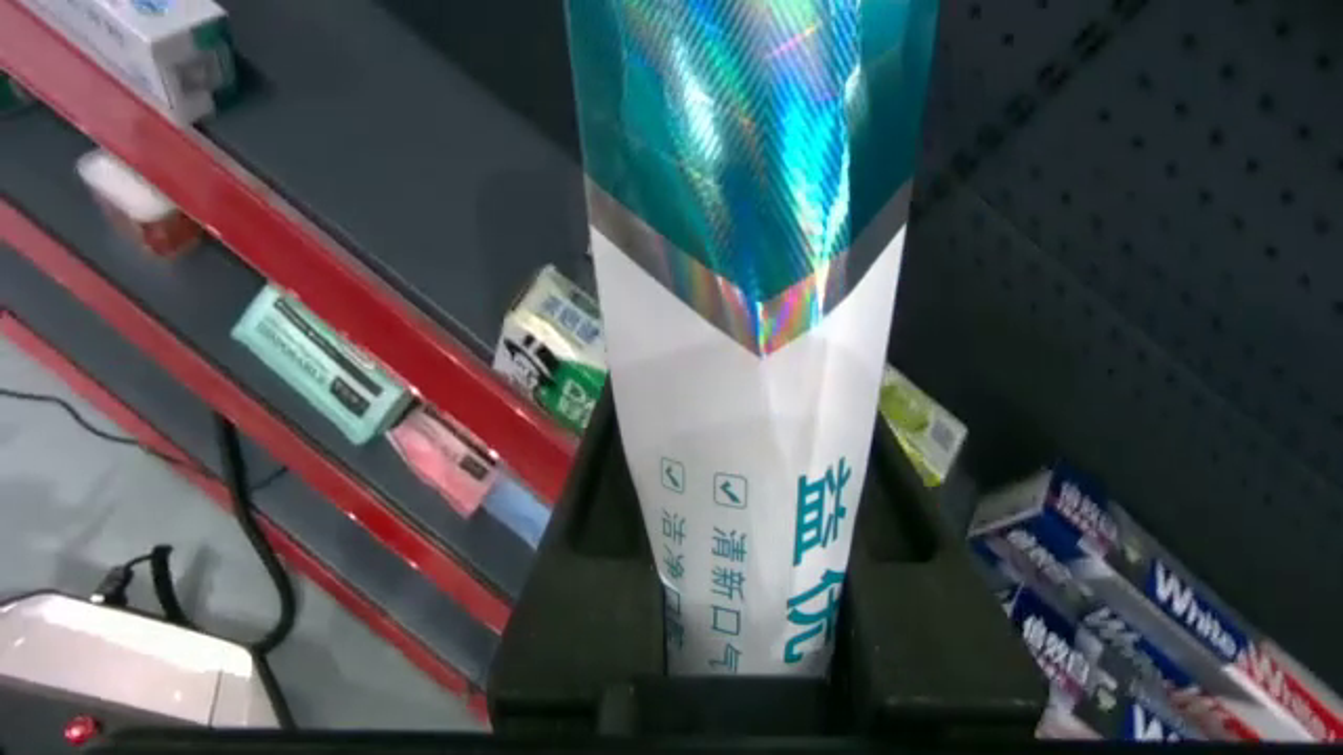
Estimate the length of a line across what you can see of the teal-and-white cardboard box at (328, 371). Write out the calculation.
Physical size ≈ 17.7 cm
Edges: (252, 304), (389, 425)
Size in the image = √((389 − 252)² + (425 − 304)²) = 183 px
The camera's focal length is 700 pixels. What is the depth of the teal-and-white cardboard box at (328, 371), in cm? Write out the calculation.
Depth = focal length × physical size ÷ size in the image = 700 × 17.7 ÷ 183 = 67.7 cm
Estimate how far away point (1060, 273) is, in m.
0.468
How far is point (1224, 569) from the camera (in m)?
0.473
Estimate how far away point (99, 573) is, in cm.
97.8
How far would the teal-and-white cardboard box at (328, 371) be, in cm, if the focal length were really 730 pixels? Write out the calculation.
Depth = focal length × physical size ÷ size in the image = 730 × 17.7 ÷ 183 = 70.6 cm
